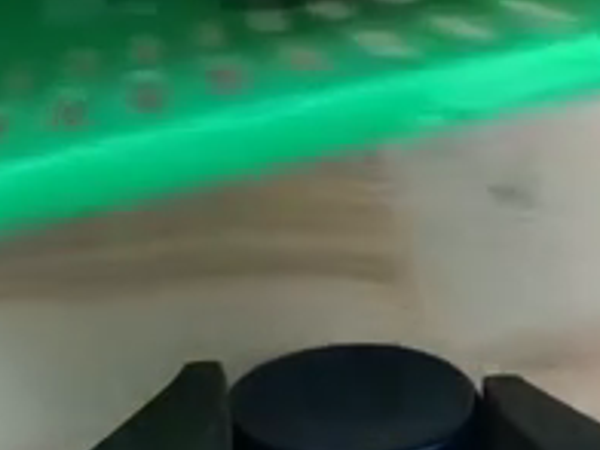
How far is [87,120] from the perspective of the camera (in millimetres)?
79

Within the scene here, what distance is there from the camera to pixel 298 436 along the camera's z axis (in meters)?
0.10

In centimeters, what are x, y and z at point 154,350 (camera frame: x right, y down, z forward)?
(-1.9, 1.7, 13.1)

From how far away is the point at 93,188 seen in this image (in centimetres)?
7.0

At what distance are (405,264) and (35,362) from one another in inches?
2.00

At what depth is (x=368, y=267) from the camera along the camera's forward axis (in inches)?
5.21

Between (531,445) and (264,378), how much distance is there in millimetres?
37

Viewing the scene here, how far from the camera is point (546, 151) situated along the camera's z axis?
13.2 centimetres

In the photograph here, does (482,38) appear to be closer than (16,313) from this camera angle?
Yes

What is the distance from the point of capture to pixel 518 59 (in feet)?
0.24

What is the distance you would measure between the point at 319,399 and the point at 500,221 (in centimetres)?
3.8

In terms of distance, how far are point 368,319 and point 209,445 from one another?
0.164ft

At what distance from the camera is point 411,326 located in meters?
0.13

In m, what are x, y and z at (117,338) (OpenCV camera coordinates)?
(-0.024, 0.015, 0.130)

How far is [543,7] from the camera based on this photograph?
0.09 m

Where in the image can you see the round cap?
(353,430)

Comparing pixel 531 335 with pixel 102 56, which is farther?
pixel 531 335
